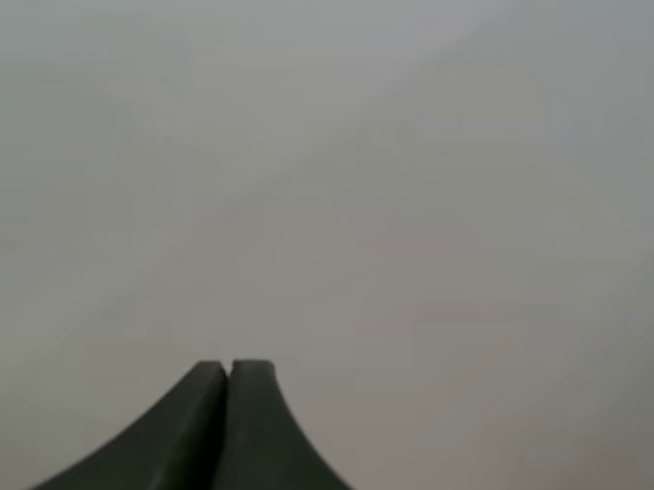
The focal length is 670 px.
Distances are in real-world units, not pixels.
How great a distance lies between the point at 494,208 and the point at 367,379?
144 mm

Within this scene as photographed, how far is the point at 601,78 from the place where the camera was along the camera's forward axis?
0.37 meters

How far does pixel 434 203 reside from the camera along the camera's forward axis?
0.40 metres

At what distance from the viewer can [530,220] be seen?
0.41m

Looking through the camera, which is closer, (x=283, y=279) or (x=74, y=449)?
(x=283, y=279)

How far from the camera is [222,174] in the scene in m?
0.37

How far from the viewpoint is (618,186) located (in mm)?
405

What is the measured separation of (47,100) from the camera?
0.34 m

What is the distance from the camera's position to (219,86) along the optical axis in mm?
349

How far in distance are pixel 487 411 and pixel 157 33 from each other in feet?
1.10

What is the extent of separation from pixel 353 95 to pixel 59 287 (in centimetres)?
20.8

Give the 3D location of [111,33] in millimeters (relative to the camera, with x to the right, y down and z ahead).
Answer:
(-110, -107, 329)

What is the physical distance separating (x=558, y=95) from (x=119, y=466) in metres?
0.35

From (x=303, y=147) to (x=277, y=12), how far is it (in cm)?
7.4

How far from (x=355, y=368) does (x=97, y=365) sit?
0.549ft

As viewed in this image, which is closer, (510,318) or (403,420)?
(510,318)

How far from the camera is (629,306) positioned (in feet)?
1.48

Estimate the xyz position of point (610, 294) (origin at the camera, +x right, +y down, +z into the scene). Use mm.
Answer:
(185, 32, 443)

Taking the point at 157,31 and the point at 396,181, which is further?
the point at 396,181

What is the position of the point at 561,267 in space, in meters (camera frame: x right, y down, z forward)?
(0.149, 0.014, 0.428)

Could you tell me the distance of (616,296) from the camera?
1.458 feet

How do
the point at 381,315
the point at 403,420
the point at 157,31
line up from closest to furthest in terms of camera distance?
1. the point at 157,31
2. the point at 381,315
3. the point at 403,420

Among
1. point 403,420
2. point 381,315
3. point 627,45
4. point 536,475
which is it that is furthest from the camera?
point 536,475
